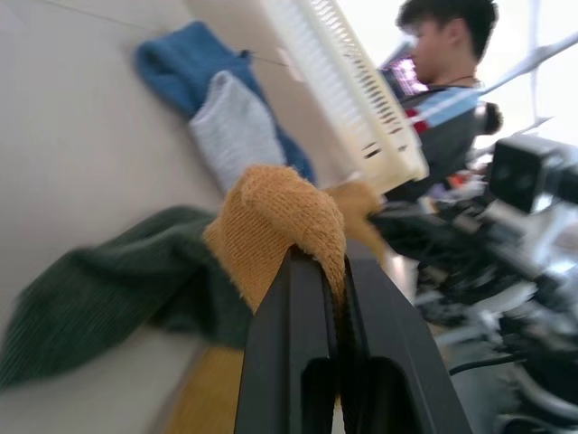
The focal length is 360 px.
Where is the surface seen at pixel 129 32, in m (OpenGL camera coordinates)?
(-0.119, 0.140, -0.261)

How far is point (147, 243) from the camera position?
6.29 inches

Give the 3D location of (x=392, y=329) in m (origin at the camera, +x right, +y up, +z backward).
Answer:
(0.018, -0.020, -0.063)

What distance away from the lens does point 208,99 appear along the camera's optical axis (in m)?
0.266

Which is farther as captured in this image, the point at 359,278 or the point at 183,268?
the point at 183,268

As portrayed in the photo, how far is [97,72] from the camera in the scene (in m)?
0.214

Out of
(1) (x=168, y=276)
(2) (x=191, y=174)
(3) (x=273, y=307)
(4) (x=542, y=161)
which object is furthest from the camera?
(2) (x=191, y=174)

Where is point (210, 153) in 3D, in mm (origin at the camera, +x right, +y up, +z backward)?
(-56, 47, -250)

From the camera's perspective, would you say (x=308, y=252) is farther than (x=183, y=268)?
No

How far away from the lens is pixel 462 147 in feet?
3.057

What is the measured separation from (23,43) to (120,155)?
0.235 feet

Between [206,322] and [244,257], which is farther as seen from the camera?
[206,322]

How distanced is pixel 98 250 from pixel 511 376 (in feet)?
1.129

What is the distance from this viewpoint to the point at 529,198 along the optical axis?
20.7 centimetres

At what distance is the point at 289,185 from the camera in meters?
0.089

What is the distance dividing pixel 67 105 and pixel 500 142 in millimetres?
254

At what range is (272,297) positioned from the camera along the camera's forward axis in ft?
0.230

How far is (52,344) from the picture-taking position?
129mm

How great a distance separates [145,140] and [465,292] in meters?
0.223

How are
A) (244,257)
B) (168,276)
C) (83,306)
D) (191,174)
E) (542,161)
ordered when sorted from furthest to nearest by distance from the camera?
1. (191,174)
2. (542,161)
3. (168,276)
4. (83,306)
5. (244,257)

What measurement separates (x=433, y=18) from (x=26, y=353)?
43.08 inches

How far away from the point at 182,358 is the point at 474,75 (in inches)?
41.68

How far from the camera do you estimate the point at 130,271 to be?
153 mm
